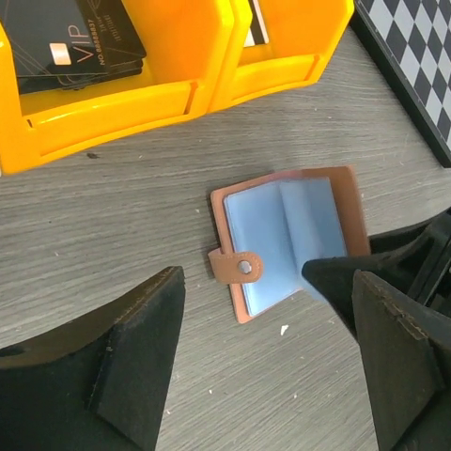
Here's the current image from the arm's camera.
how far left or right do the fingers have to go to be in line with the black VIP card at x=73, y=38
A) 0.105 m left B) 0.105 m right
A)
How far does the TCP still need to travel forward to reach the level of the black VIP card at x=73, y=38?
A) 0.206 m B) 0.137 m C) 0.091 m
B)
